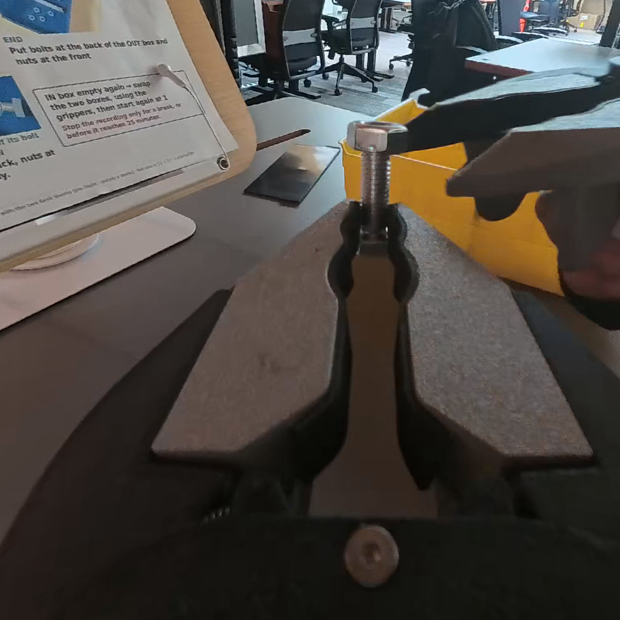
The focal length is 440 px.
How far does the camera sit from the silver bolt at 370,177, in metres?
0.129 metres
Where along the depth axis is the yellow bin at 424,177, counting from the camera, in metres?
0.373 metres
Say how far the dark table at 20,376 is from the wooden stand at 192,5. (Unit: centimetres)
33.8 centimetres
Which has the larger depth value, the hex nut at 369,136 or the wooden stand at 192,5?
The wooden stand
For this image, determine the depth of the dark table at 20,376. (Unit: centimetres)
33.3 centimetres
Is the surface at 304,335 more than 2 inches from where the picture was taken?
Yes
